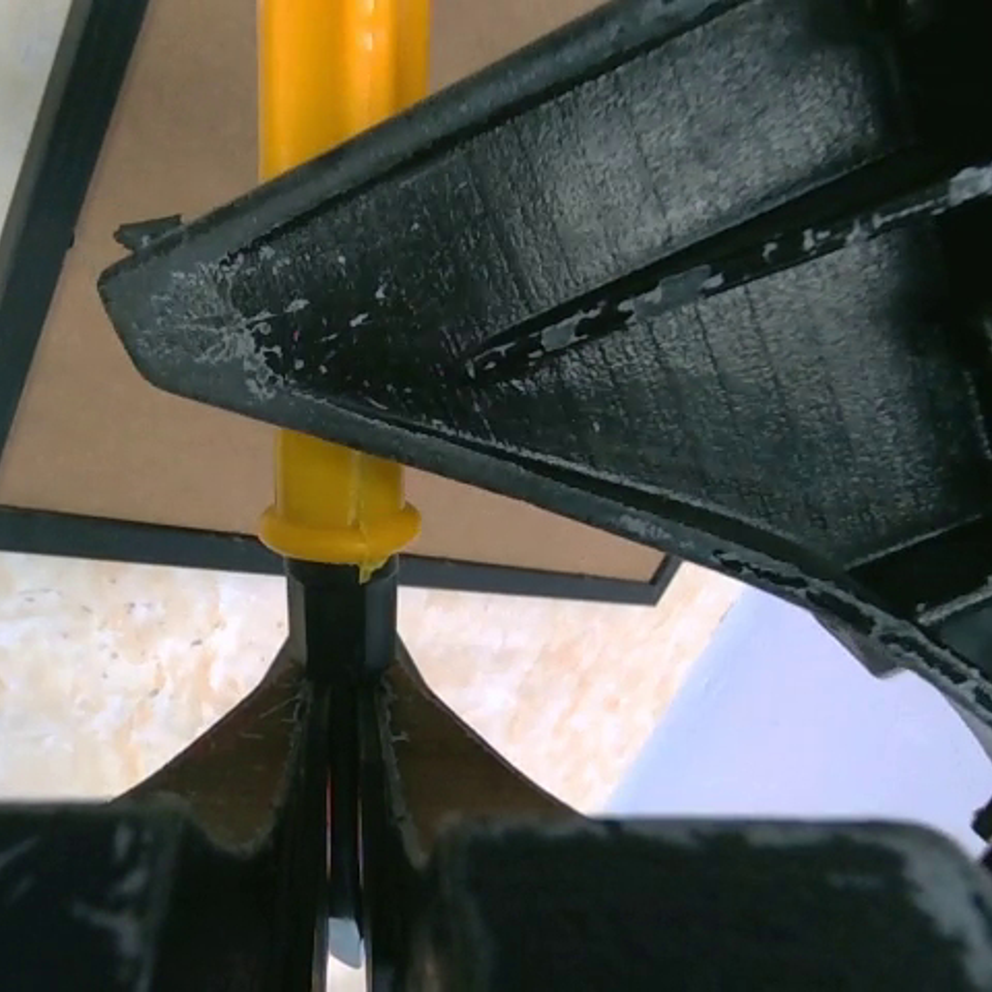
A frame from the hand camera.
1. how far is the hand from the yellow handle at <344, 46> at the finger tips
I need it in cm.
9.1 cm
